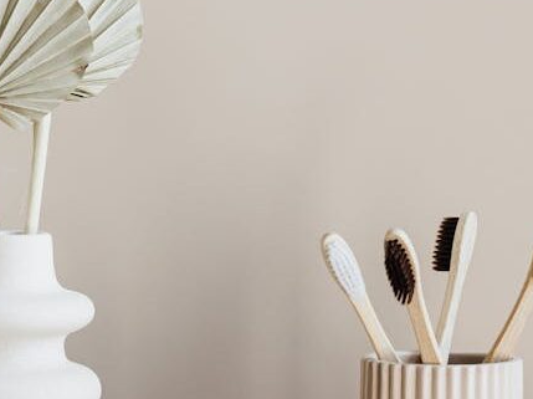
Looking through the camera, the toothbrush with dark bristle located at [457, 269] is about 36.7 inches away.
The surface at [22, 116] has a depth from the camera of 37.6 inches.
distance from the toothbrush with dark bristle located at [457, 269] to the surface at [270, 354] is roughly 5.8 inches
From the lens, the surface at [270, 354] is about 40.9 inches away.
